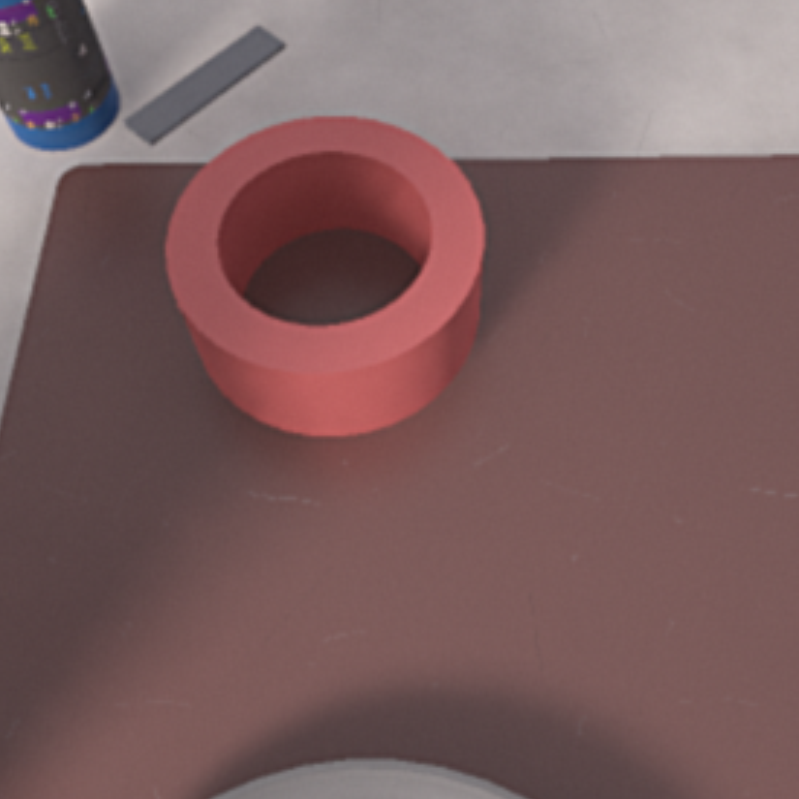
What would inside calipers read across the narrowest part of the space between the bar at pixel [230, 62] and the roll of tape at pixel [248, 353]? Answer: 6.5 centimeters
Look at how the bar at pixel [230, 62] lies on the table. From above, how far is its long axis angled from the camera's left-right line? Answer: 47 degrees
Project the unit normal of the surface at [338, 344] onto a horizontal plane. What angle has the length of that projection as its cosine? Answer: 90 degrees
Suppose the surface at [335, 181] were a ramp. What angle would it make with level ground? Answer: 90 degrees
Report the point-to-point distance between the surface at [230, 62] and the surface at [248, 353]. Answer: 19.0 centimeters
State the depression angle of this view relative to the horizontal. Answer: 63 degrees
